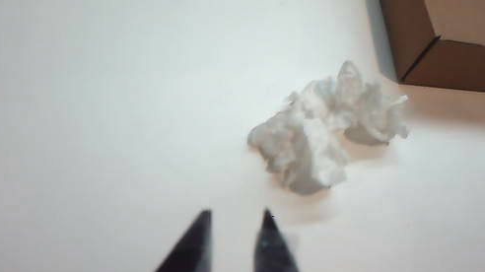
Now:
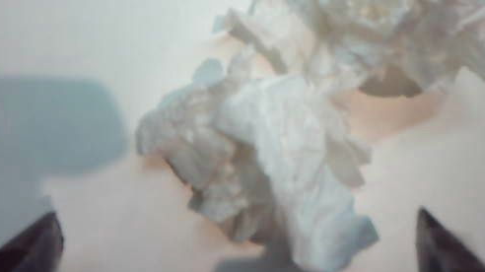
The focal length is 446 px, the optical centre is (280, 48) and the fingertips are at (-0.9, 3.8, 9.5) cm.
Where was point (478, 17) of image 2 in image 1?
[396, 103]
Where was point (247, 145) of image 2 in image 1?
[298, 132]
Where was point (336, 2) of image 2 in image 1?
[338, 91]
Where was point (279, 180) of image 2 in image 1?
[310, 145]
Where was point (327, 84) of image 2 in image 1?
[331, 127]
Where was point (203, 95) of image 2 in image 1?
[282, 113]
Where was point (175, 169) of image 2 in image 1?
[263, 150]
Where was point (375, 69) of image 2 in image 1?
[352, 122]
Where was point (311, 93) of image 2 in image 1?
[324, 126]
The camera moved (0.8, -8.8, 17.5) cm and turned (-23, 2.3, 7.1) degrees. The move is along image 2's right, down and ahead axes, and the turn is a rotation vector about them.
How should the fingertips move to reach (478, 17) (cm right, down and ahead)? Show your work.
In image 1: (396, 103)
Lens distortion: small
With the camera's turn undone = (396, 103) rotated by (23, -2.3, -7.1) degrees = (376, -93)
Parallax in y = -93 - 17 = -110 px
Pixels from centre = -93 - 48 = -141 px
Depth = (focal length * move down - pixels from centre * move ahead) / parallax = (446 * (-8.8) - (-141) * 17.5) / (-110) = (-3924.8 - (-2467.5)) / (-110) = -1457.3 / (-110) = 13.2 cm
Right of the camera = (x - centre x) * depth / focal length = (478 - 280) * 13.2 / 446 = 5.9 cm
Down from the camera = (y - centre y) * depth / focal length = (17 - 48) * 13.2 / 446 = -0.9 cm
From the fingertips = (right, down, depth) - fingertips = (5.9, -0.9, 13.2) - (-0.9, 3.8, 9.5) = (6.8, -4.7, 3.7) cm
Would the fingertips close on that exact spot? no
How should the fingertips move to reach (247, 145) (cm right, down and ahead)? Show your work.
In image 1: (298, 132)
Lens distortion: small
With the camera's turn undone = (298, 132) rotated by (23, -2.3, -7.1) degrees = (279, -51)
Parallax in y = -51 - 145 = -196 px
Pixels from centre = -51 - 48 = -99 px
Depth = (focal length * move down - pixels from centre * move ahead) / parallax = (446 * (-8.8) - (-99) * 17.5) / (-196) = (-3924.8 - (-1732.5)) / (-196) = -2192.3 / (-196) = 11.2 cm
Right of the camera = (x - centre x) * depth / focal length = (247 - 280) * 11.2 / 446 = -0.8 cm
Down from the camera = (y - centre y) * depth / focal length = (145 - 48) * 11.2 / 446 = 2.4 cm
From the fingertips = (right, down, depth) - fingertips = (-0.8, 2.4, 11.2) - (-0.9, 3.8, 9.5) = (0.1, -1.4, 1.7) cm
Would the fingertips close on that exact spot? no
